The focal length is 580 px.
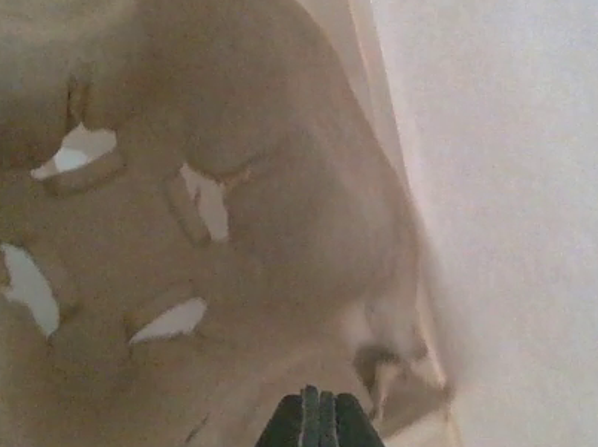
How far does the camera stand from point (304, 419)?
0.081 m

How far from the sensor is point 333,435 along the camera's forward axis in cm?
7.7

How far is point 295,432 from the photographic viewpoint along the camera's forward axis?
0.253ft

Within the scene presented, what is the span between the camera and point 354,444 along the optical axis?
0.241ft
